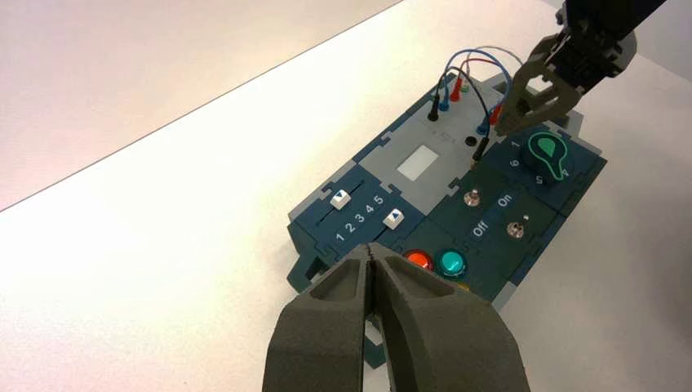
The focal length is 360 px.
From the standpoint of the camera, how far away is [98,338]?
1.254 ft

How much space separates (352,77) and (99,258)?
1.464 ft

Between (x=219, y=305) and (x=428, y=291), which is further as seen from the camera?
(x=219, y=305)

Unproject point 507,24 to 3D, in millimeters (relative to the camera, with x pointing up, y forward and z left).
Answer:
(327, 662, -305)

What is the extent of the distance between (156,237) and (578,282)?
522mm

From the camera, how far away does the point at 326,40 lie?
0.632m

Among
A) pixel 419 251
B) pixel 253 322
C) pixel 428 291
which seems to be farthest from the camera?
pixel 253 322

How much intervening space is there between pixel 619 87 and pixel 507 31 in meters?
0.212

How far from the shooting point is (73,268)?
42.0 centimetres

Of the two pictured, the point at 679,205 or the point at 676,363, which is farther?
the point at 679,205

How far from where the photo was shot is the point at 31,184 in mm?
462

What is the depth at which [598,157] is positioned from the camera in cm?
41.0

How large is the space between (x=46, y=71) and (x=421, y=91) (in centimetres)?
58.5

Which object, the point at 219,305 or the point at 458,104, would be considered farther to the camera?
the point at 458,104

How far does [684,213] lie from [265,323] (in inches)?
21.95

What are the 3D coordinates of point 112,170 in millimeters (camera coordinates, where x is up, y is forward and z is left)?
(38, 490, 325)

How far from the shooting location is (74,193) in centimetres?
47.1

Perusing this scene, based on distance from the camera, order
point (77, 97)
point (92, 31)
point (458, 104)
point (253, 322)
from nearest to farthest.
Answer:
point (253, 322) < point (458, 104) < point (77, 97) < point (92, 31)

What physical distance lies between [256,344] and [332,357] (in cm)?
35.2

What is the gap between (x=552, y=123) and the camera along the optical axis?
43.7 cm

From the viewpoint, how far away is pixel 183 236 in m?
0.442

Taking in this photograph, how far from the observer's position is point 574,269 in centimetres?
43.1

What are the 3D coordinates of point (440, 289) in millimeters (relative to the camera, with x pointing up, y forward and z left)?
(-24, 91, -25)
